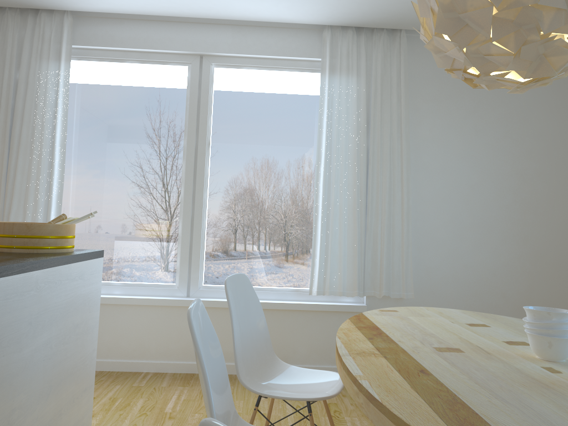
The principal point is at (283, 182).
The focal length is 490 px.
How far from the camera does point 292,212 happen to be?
390 centimetres

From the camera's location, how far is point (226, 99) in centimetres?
396

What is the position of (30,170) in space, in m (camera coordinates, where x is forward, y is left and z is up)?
(3.65, 1.89, 0.09)

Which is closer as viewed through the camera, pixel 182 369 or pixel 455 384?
pixel 455 384

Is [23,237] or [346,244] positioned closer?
[23,237]

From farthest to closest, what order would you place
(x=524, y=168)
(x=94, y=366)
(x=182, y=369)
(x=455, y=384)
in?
(x=524, y=168) > (x=182, y=369) > (x=94, y=366) > (x=455, y=384)

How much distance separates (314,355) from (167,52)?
103 inches

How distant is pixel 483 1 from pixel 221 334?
303 cm

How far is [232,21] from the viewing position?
12.8ft

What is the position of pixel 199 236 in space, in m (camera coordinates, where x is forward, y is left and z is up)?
(3.82, 0.66, -0.42)

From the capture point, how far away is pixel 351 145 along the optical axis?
3.79 meters

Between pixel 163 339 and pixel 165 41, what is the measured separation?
7.55 feet

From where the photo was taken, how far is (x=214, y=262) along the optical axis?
3839 millimetres

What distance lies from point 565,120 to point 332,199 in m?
2.03

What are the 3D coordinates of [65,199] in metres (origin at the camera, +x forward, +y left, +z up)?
(3.83, 1.71, -0.14)

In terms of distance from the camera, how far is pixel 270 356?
2.28 metres

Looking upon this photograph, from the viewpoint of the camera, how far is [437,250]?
3.83 m

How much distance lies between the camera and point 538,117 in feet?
13.0

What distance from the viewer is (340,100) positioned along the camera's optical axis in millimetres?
3826

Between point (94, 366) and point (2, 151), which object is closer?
point (94, 366)

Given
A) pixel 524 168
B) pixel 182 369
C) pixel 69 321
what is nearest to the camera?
pixel 69 321

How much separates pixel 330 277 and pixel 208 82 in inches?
70.7

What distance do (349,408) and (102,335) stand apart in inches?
73.9
